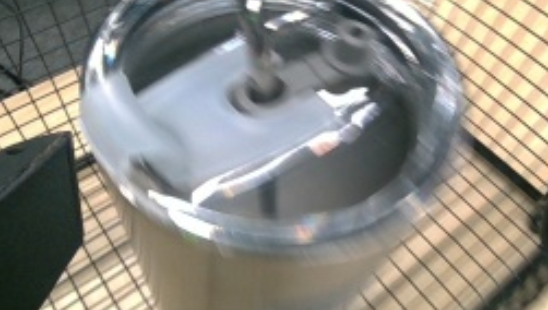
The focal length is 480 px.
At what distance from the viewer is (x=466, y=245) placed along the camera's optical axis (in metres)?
0.275

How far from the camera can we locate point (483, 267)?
26.7 centimetres

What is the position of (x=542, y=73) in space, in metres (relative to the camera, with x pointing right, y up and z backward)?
(0.211, 0.065, -0.370)

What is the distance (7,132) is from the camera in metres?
0.304

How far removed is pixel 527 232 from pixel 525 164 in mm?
53

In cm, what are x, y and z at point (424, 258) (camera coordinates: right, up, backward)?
(8.5, -5.8, -27.2)

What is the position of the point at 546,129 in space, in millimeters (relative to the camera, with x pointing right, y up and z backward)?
(194, 18, -336)

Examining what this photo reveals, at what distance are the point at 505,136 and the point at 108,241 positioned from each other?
0.267m

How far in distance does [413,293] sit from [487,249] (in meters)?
0.052

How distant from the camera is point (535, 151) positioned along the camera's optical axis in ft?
1.053

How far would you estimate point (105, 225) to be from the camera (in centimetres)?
27.1

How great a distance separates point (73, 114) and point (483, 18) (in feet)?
1.113

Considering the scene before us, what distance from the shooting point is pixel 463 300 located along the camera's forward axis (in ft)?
0.841

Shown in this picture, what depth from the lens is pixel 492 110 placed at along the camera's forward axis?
0.342m

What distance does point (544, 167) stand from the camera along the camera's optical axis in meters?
0.312

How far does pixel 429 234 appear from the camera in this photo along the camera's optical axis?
28.1cm

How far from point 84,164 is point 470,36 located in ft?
1.029
